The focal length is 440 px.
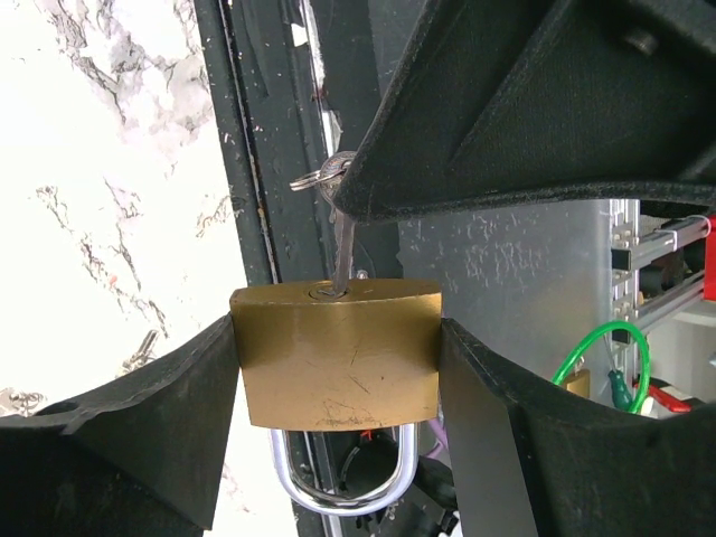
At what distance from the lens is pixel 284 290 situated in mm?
143

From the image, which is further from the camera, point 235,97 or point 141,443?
point 235,97

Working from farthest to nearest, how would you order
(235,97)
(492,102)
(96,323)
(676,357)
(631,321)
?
(676,357) > (631,321) > (235,97) > (96,323) > (492,102)

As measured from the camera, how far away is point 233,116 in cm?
32.6

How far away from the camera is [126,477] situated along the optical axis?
0.231 feet

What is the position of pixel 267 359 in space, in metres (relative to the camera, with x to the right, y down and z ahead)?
(-0.029, 0.027, 0.138)

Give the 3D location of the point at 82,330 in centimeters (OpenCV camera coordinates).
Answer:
(-18.5, 3.8, 28.9)

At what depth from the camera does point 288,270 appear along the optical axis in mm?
367

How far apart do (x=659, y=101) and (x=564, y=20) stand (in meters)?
0.024

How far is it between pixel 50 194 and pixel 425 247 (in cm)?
31.1

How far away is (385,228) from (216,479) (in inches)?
12.45

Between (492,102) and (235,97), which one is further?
(235,97)

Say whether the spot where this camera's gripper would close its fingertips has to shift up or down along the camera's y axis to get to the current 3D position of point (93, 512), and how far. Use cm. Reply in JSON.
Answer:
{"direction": "down", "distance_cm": 1.7}

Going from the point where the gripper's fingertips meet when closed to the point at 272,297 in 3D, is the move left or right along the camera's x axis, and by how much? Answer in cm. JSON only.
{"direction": "left", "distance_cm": 2.1}

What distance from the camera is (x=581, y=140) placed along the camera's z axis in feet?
0.308

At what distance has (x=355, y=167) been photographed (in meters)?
0.121

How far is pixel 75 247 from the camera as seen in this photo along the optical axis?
0.921 feet

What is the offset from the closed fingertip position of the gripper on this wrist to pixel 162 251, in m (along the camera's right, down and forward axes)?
(-0.134, -0.035, 0.161)

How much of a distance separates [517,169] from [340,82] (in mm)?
302

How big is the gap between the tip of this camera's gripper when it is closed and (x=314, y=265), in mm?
233

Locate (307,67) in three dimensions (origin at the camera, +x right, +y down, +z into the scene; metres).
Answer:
(-0.043, -0.166, 0.351)

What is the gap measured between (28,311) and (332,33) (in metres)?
0.300

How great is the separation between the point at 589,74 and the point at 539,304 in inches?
20.07

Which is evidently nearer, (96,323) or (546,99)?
(546,99)

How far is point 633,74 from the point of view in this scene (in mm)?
85

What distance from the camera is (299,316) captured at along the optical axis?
0.132 meters

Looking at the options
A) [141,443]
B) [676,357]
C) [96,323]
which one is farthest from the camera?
[676,357]
